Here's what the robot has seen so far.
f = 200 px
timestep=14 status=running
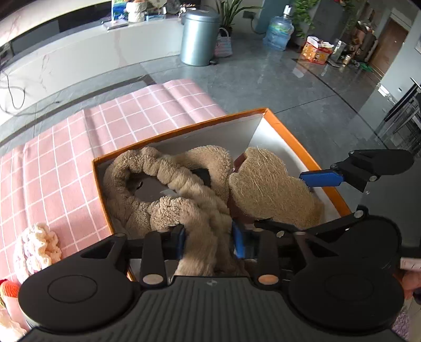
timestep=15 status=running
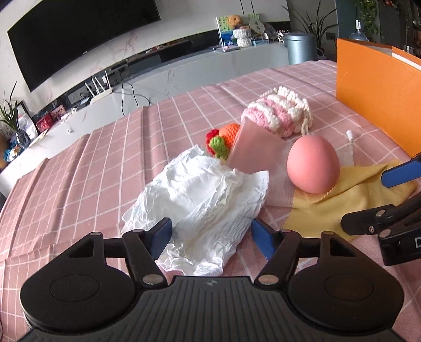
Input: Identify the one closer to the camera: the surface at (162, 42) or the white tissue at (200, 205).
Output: Looking at the surface at (162, 42) and the white tissue at (200, 205), what sits nearer the lens is the white tissue at (200, 205).
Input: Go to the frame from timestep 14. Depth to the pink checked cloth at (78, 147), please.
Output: The pink checked cloth at (78, 147) has a depth from the camera of 28.3 cm.
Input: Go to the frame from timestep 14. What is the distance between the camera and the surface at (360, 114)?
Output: The surface at (360, 114) is at a depth of 145.6 cm.
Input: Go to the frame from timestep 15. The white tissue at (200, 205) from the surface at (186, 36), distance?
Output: Measured in 3D, the distance from the white tissue at (200, 205) to the surface at (186, 36) is 159.5 cm.
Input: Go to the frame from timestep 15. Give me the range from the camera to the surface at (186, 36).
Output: Measured from the camera, the surface at (186, 36) is 126.0 cm away.
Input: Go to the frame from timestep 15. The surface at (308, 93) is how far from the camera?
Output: From the look of it, the surface at (308, 93) is 32.0 cm from the camera.
